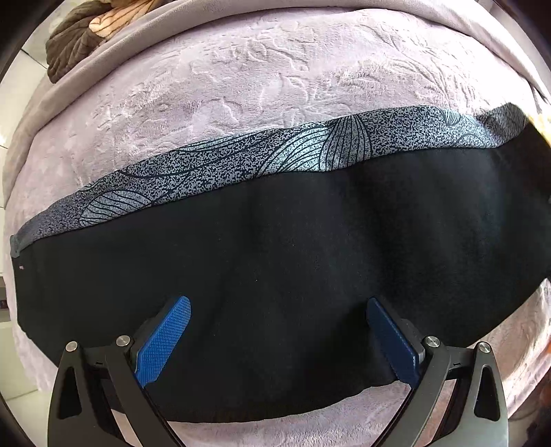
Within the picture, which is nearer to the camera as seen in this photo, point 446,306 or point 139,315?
point 446,306

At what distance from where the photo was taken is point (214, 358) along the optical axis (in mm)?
107

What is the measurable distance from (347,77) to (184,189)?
0.517 feet

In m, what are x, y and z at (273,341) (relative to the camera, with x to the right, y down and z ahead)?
(-0.001, 0.058, 0.107)

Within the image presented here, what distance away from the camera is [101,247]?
0.144m

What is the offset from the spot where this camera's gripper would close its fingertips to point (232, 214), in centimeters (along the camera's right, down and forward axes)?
(-2.8, -4.8, 0.7)

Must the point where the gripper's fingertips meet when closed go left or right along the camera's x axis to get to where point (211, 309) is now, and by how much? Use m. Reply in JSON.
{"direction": "left", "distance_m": 0.038}

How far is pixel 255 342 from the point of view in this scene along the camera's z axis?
0.108 metres

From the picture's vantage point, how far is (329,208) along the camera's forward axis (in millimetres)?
130

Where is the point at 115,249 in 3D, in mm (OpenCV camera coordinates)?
(-133, 11, 141)

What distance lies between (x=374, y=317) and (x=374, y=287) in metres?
0.021

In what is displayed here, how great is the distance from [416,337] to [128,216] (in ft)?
0.687

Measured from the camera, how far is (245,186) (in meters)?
0.142

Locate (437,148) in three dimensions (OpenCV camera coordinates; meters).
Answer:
(0.134, -0.072, 0.127)

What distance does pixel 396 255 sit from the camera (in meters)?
0.114

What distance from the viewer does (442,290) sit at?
97mm

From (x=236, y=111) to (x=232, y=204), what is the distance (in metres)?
0.071

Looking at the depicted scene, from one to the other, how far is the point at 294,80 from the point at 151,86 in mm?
134

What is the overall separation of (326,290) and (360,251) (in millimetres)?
31

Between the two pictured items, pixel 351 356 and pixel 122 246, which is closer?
pixel 351 356

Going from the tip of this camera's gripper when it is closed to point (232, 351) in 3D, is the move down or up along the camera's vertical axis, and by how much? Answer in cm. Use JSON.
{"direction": "down", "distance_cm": 3.2}

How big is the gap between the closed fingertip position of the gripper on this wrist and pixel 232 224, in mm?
50

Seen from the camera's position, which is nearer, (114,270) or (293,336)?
(293,336)

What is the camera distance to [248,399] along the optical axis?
3.72 inches

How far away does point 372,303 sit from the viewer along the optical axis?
99 millimetres
